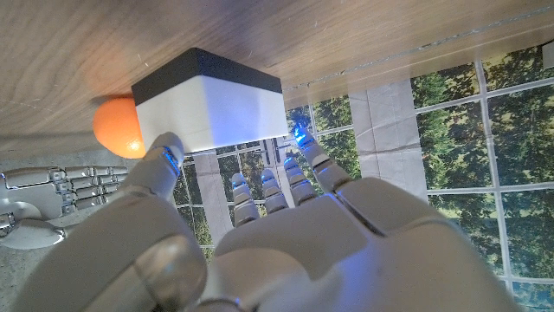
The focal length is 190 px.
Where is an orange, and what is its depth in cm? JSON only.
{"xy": [117, 126], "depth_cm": 23.3}
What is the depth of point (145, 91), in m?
0.21
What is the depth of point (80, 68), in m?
0.17
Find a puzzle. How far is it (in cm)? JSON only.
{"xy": [212, 100], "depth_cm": 18.0}
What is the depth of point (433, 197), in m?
0.51
